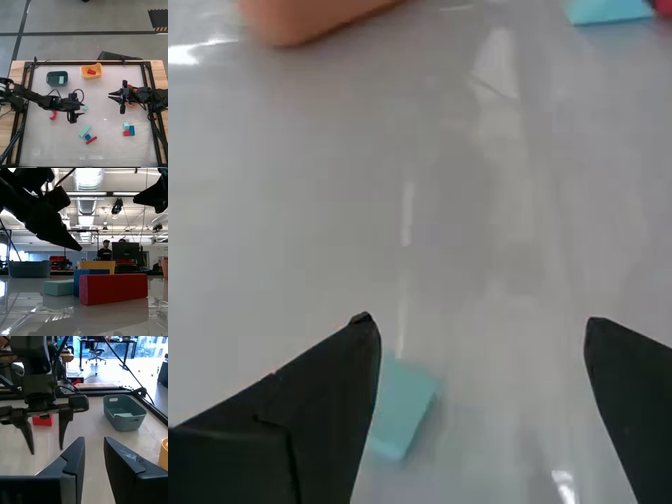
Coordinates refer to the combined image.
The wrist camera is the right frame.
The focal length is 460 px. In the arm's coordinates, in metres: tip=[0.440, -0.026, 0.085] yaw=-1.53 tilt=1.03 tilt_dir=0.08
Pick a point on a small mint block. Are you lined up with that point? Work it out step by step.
Small mint block: at (400, 411)
Where the gripper would land, going straight down: (485, 425)
Error right in the image ≈ -0.029 m
Error up in the image ≈ 0.000 m
Image right, in the arm's axes = (cos(yaw), sin(yaw)) = (cos(-1.53), sin(-1.53)) = (0.041, -0.999)
Image up, in the arm's axes = (-sin(yaw), cos(yaw)) = (0.999, 0.041)
Move = error right × image right + error up × image up = -0.029 × (0.041, -0.999) + 0.000 × (0.999, 0.041) = (-0.001, 0.029) m
Target = tip + move = (0.440, -0.026) + (-0.001, 0.029) = (0.439, 0.003) m
Distance to move = √((-0.001)² + 0.029²) = 0.029 m
Lined up (within 0.02 m)? 0.029 ≥ 0.02, so no
